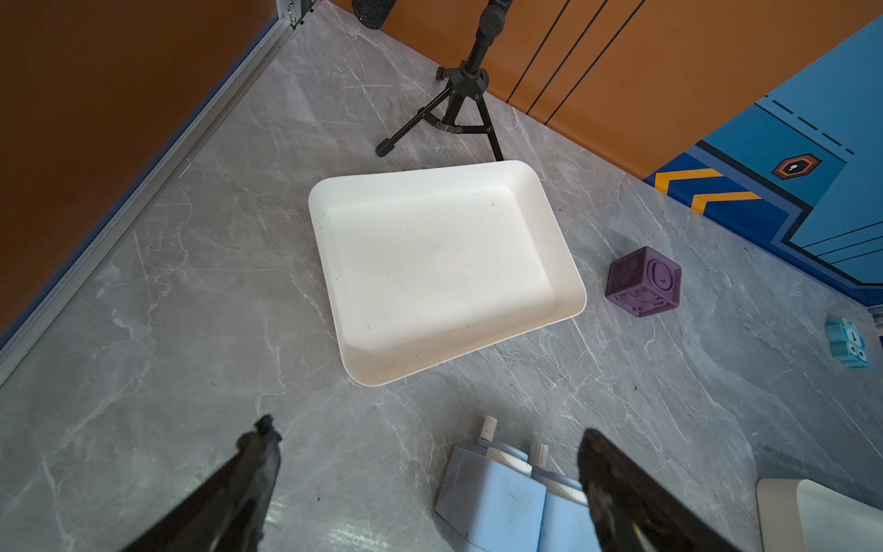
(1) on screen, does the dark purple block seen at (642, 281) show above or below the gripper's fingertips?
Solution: Above
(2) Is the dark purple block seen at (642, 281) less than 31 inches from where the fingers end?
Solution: Yep
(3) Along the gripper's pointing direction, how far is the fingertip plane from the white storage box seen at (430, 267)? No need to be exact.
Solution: About 25 centimetres
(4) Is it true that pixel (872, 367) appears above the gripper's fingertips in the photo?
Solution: Yep
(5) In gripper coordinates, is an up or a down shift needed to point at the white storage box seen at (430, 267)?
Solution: Down
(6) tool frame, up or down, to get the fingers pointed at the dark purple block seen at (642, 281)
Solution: Down
